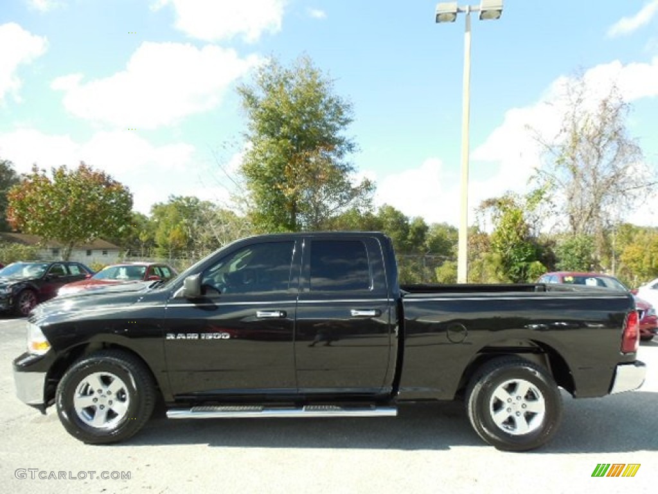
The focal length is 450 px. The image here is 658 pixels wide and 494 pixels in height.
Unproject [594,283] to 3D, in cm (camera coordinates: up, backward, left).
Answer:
(-84, -1008, -600)

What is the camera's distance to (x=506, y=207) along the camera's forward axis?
58.0ft

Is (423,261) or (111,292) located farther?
(423,261)

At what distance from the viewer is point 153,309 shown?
4020 mm

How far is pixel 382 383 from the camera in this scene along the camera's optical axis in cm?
404

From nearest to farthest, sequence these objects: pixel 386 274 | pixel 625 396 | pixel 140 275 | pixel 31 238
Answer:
1. pixel 386 274
2. pixel 625 396
3. pixel 140 275
4. pixel 31 238

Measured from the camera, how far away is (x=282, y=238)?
4324 millimetres

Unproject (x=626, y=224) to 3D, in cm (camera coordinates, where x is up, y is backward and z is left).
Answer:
(110, -2206, -1470)

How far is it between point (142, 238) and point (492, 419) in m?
77.3

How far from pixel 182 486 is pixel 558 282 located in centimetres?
959

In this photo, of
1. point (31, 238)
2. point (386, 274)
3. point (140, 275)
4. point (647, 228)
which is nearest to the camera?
point (386, 274)

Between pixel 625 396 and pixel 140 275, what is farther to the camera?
pixel 140 275

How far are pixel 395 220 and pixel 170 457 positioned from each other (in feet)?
119

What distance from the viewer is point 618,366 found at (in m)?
3.98

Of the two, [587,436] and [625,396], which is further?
[625,396]

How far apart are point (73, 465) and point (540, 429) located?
13.0 feet

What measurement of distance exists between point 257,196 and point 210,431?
48.2ft

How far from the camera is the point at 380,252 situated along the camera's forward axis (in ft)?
14.0

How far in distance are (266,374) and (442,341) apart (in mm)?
1602

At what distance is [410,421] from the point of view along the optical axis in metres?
4.65

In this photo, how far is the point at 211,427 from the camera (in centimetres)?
444

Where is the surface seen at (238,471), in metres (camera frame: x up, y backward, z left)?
(-1.78, -3.54, 0.72)

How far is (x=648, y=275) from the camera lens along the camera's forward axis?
25656 millimetres
